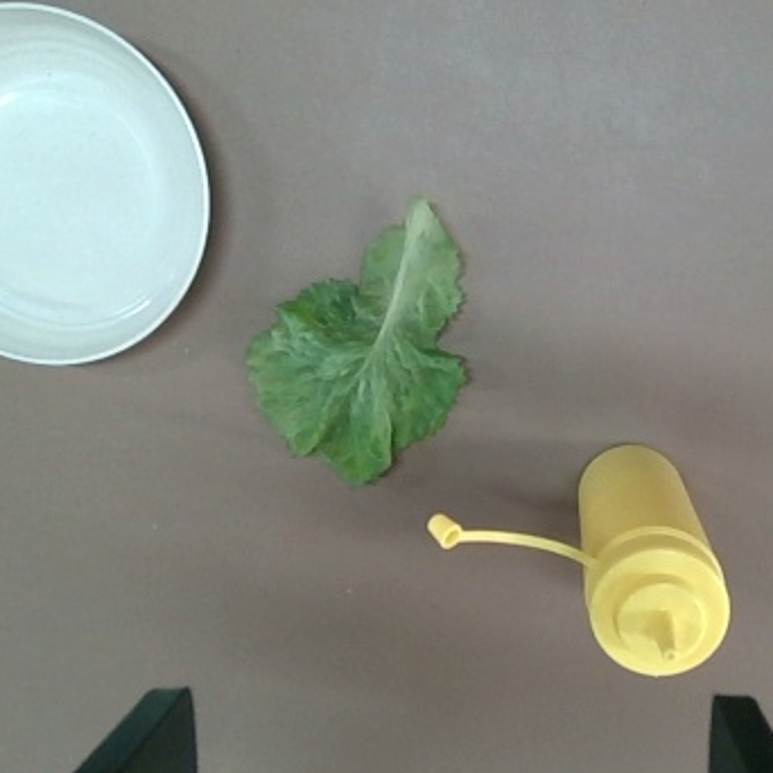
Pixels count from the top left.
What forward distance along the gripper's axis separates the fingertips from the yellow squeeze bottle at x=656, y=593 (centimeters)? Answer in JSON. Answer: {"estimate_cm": 19.9}
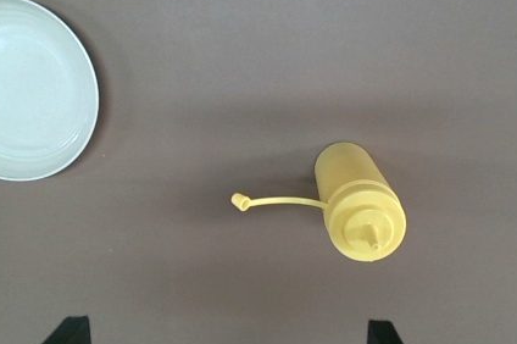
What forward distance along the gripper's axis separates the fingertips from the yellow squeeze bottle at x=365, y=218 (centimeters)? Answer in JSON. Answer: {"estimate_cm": 17.2}
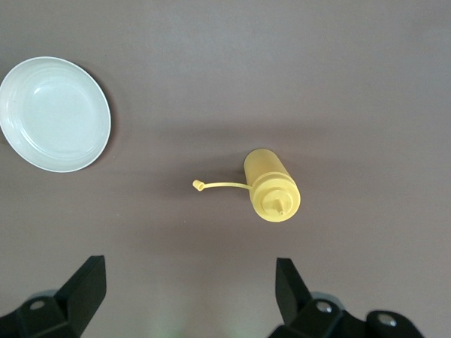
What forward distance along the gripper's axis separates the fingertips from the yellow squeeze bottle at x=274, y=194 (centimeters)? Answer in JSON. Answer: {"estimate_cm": 17.7}
